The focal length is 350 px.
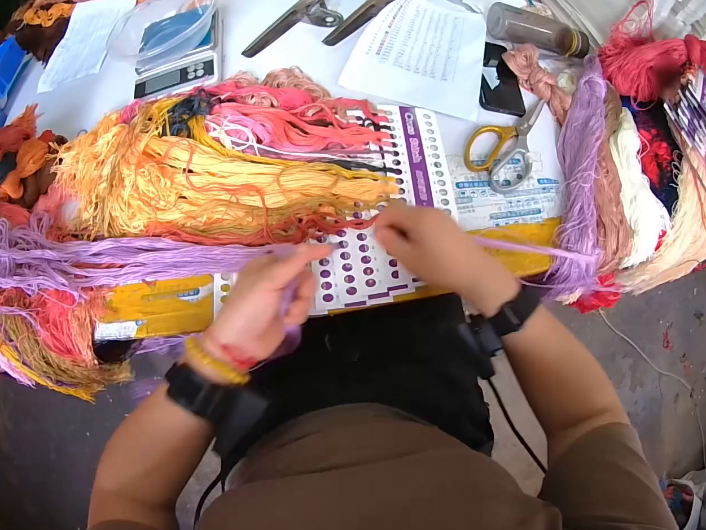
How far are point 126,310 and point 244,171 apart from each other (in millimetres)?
231

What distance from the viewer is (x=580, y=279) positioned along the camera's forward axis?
15.76 inches

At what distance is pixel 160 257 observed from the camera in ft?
1.22

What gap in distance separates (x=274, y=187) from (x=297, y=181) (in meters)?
0.03

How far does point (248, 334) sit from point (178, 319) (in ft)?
0.50

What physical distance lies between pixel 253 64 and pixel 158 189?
26.2 centimetres

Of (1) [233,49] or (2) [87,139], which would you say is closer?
(2) [87,139]

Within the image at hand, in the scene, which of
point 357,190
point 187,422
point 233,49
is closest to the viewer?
point 187,422

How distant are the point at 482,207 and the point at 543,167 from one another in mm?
143

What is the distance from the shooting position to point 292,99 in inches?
16.90

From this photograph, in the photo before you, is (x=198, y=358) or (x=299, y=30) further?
(x=299, y=30)

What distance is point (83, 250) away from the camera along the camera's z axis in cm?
36.0

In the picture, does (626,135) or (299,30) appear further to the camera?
(299,30)

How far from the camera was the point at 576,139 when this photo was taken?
1.391 ft

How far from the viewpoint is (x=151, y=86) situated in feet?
1.41

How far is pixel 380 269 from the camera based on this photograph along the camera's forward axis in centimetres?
39.0

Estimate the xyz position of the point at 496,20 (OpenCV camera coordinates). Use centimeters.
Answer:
(25.8, -42.4, 46.1)

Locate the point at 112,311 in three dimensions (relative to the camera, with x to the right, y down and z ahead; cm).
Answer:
(-30.7, 6.5, 36.6)

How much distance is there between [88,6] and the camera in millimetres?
490

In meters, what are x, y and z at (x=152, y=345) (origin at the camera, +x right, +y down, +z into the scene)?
(-0.335, 0.140, 0.505)

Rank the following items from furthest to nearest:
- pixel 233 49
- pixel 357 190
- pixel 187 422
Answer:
pixel 233 49 > pixel 357 190 > pixel 187 422

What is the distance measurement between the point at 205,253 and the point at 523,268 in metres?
0.38

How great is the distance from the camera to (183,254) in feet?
1.23
